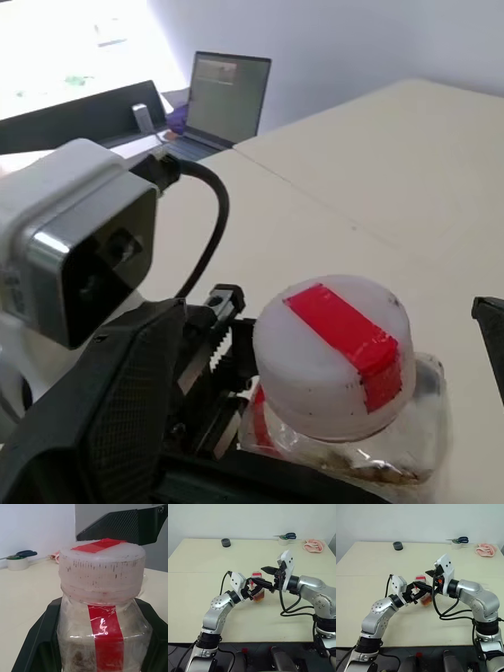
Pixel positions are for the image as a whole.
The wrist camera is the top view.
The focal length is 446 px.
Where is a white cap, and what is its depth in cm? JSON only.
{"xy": [334, 351], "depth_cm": 9.3}
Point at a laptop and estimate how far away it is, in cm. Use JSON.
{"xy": [226, 95], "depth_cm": 94.9}
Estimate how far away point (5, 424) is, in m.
0.179
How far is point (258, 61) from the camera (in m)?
0.886
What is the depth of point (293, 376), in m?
0.092
